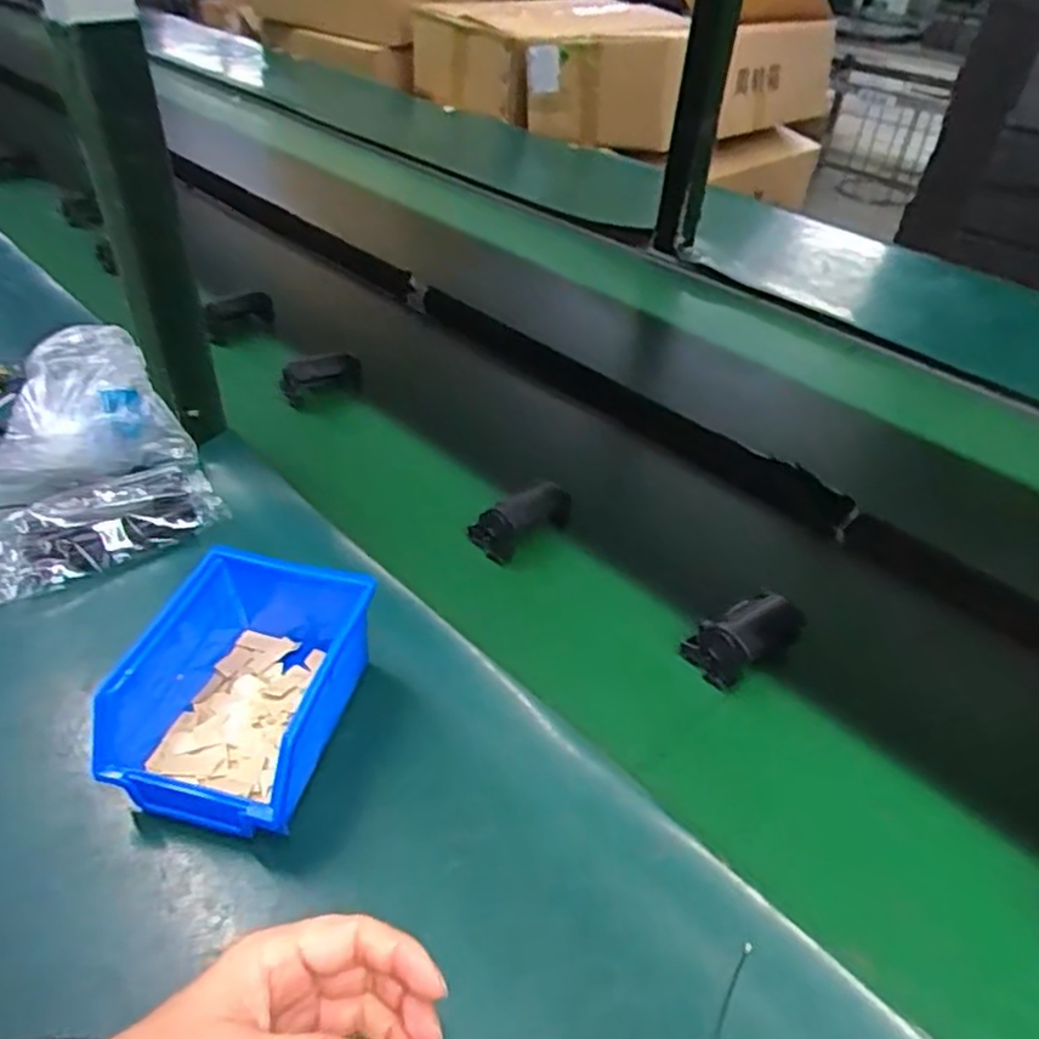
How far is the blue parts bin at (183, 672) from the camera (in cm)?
45.1
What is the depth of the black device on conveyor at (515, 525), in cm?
59.6
